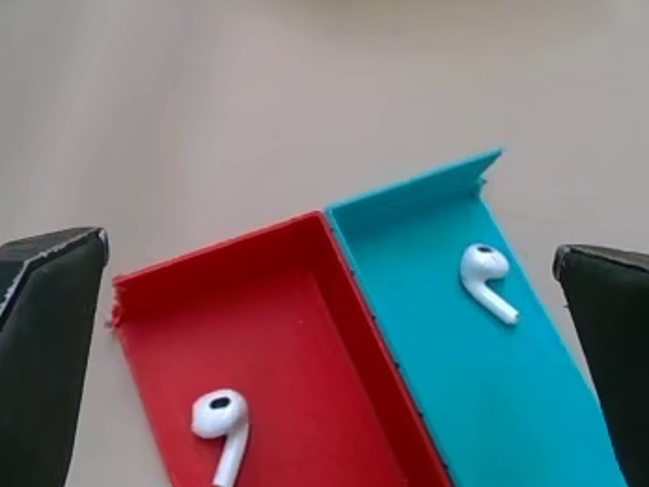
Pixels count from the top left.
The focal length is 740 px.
If you stretched a string from the tray at <256, 316> straight to the earbuds at <220, 428>, how long would it be? Approx. 4.3 centimetres
what is distance of the tray at <256, 316> to the camera Approx. 26.4 centimetres
Looking at this photo, is point <220, 6> or the earbuds at <220, 428> farther from where the picture was taken? Point <220, 6>
